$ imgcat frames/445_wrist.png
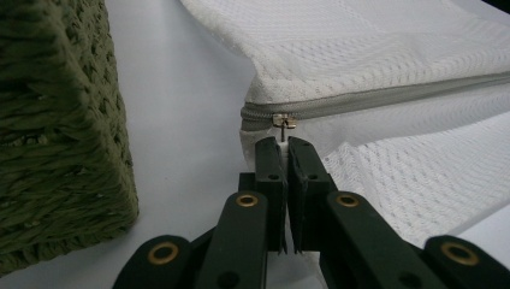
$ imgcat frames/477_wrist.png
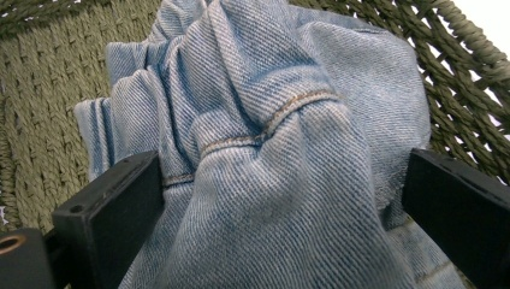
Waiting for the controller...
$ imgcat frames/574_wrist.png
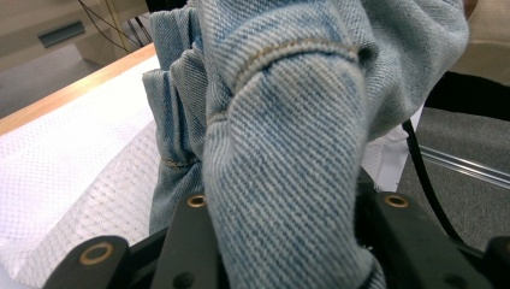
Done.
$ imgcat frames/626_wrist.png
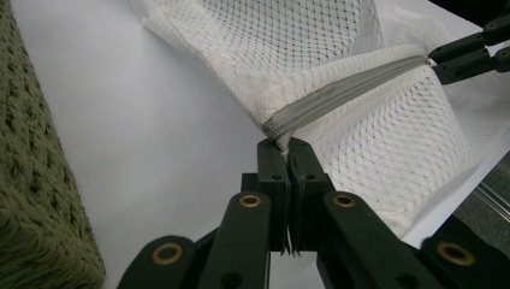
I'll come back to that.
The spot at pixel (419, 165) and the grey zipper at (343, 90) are 2.9 inches apart.
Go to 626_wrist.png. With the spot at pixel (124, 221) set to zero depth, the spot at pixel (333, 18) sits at 2.7 inches.
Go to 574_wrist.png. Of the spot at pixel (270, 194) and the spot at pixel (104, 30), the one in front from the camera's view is the spot at pixel (270, 194).
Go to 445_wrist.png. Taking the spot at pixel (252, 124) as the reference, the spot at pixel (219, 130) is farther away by 0.9 inches.
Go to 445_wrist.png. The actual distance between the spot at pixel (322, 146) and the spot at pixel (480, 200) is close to 3.4 inches.
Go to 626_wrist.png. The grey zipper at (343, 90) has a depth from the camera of 6.1 inches.
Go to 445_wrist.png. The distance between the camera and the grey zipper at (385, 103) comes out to 7.3 inches.
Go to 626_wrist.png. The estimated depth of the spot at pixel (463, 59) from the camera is 8.2 inches.
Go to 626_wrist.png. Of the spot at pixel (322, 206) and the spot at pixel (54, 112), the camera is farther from the spot at pixel (54, 112).
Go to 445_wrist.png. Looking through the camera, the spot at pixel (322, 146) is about 5.8 inches away.
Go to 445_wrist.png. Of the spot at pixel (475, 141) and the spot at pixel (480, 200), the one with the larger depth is the spot at pixel (475, 141).
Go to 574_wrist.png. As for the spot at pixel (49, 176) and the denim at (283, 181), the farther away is the spot at pixel (49, 176).
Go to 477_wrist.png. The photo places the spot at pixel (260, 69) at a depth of 2.7 inches.
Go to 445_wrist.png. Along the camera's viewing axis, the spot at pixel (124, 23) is 7.6 inches out.
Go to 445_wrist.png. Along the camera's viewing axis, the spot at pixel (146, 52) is 6.9 inches out.
